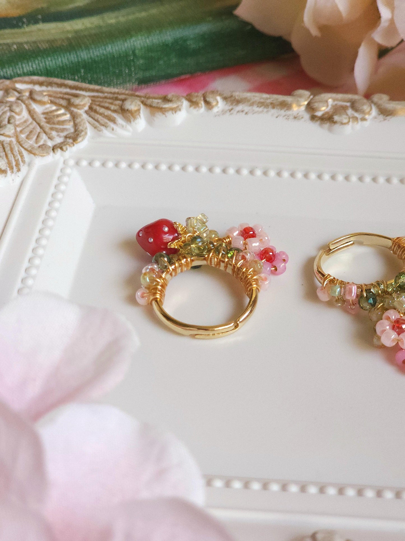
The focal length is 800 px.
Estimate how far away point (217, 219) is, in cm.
15.9
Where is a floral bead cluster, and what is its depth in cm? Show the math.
Position in the image: (203, 245)
Opposite edges: (139, 245), (284, 251)
Size in pixels = sqrt((284 - 139)^2 + (251 - 245)^2) = 145 px
Real size: about 2.7 cm
Depth = focal length * real size / size in pixels = 800 * 2.7 / 145 = 14.9 cm
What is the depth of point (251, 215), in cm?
15.9
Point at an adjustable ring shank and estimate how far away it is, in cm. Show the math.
Position in the image: (208, 328)
Opposite edges: (161, 321), (256, 301)
Size in pixels = sqrt((256 - 161)^2 + (321 - 301)^2) = 97 px
Real size: about 1.7 cm
Depth = focal length * real size / size in pixels = 800 * 1.7 / 97 = 14.0 cm
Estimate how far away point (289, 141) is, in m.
0.16
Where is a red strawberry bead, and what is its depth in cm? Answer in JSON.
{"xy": [157, 237], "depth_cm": 14.9}
